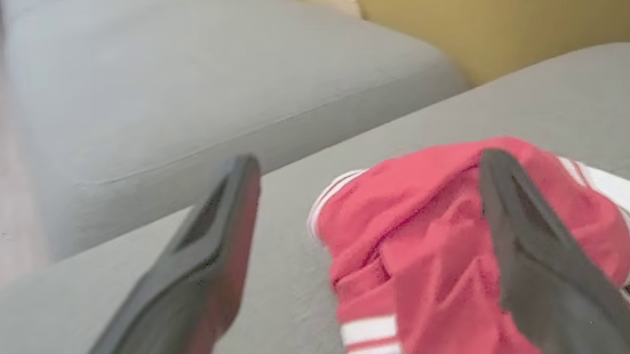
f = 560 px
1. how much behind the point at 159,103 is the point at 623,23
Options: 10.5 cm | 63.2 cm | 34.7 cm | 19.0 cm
10.5 cm
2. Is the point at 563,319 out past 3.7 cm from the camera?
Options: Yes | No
Yes
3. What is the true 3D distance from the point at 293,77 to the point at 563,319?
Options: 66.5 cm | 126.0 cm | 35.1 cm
66.5 cm
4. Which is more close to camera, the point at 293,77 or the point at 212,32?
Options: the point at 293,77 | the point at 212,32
the point at 293,77
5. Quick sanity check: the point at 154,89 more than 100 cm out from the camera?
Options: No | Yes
No
